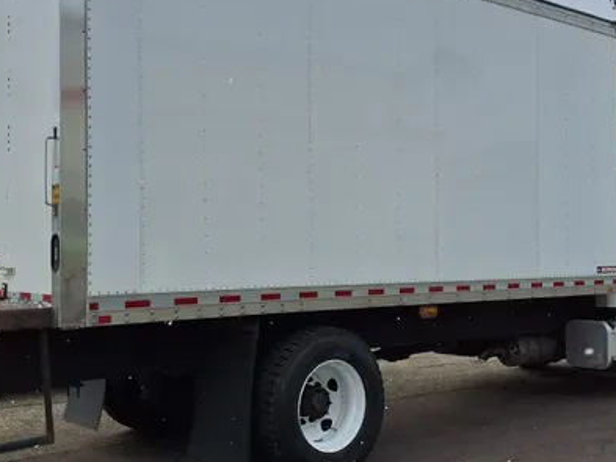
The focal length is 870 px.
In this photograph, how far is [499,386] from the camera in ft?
33.1

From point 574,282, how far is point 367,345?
2419mm

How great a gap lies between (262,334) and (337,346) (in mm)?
534

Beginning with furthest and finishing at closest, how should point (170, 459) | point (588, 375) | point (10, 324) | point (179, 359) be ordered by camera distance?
point (588, 375) → point (170, 459) → point (179, 359) → point (10, 324)

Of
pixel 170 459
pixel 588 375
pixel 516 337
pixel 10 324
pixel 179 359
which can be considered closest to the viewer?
pixel 10 324

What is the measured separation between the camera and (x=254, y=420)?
5749mm

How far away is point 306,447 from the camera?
5.80 meters

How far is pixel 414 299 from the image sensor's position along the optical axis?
651 cm

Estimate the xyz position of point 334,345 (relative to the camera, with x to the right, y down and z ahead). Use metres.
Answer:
(0.18, 0.79, 6.05)

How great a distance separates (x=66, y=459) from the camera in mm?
6732

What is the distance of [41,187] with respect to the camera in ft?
16.8

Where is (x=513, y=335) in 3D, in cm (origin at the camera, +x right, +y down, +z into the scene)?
(190, 98, 814)

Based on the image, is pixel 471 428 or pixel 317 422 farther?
pixel 471 428

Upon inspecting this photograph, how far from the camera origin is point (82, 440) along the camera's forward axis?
731cm

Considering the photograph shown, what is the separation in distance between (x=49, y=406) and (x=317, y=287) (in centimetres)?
193

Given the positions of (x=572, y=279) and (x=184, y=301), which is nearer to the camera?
(x=184, y=301)

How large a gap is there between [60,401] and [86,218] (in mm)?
2725

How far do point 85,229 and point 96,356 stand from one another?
3.02 feet

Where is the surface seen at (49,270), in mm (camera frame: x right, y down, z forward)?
(-1465, 222, 4887)

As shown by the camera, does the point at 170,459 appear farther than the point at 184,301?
Yes

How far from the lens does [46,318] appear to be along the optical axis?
466 centimetres

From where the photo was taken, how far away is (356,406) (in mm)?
6214

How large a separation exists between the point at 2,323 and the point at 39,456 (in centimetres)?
267
